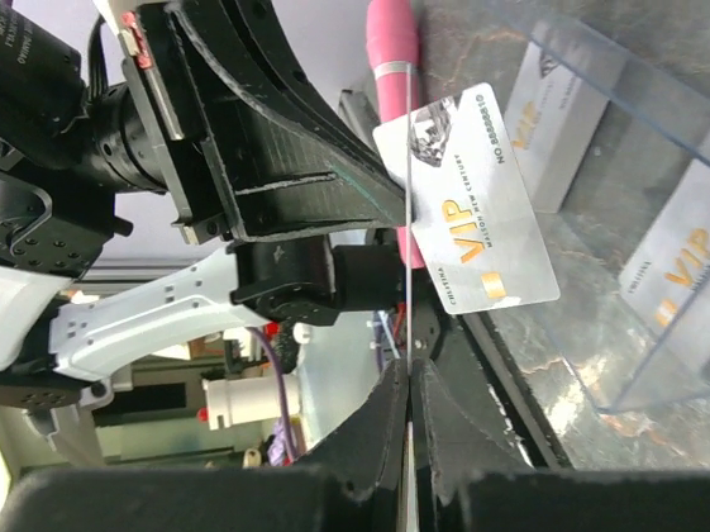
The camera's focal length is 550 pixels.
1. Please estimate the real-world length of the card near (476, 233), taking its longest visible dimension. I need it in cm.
8.6 cm
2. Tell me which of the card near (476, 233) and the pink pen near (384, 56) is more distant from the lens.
the pink pen
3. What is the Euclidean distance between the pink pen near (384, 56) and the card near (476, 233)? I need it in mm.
316 mm
